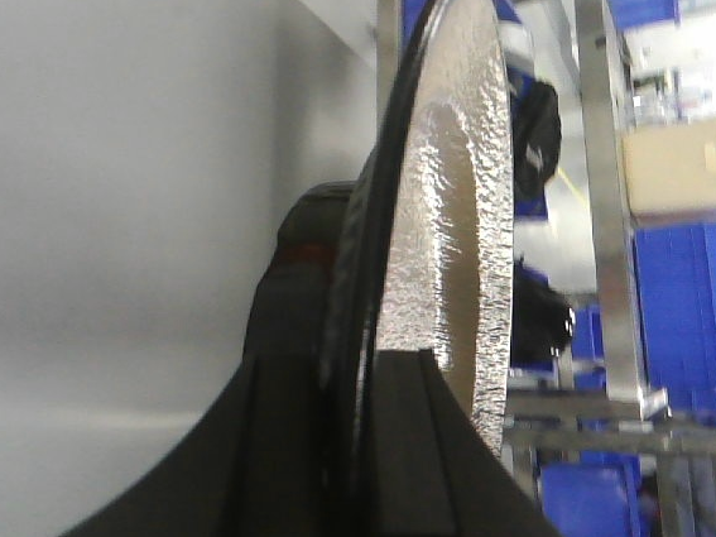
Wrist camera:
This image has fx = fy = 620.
What is the depth value of pixel <360, 436> in m? Digits only.

0.089

Would you say pixel <102, 72> or pixel <259, 154> is farther from the camera?

pixel <259, 154>

Depth of pixel <214, 524> from the viewer in m? Digits only.

0.065

Is the camera more than 0.4 m away from pixel <81, 295>? (Y/N)

Y.

Range to pixel <101, 284> in m? Digits only.

0.589

What is the depth value of pixel <128, 191> in m? Digits only.

0.620

Between pixel <81, 295> and pixel <102, 72>, how far is it in m? Digits only.

0.218

